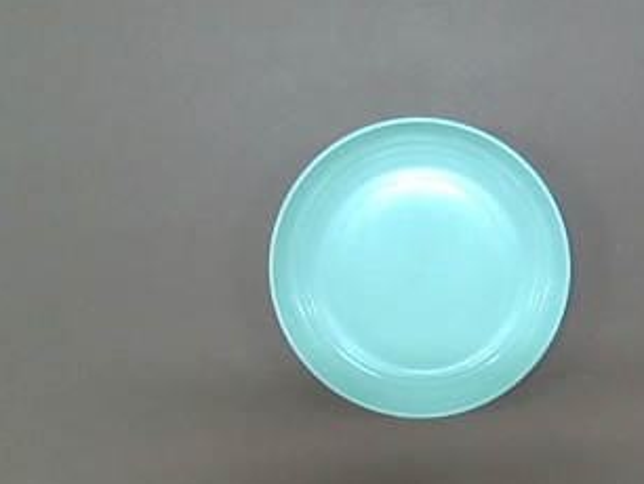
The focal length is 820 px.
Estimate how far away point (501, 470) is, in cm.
57.7
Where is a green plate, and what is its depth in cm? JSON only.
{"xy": [417, 266], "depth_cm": 55.2}
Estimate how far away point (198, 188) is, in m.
0.550
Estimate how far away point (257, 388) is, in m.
0.569
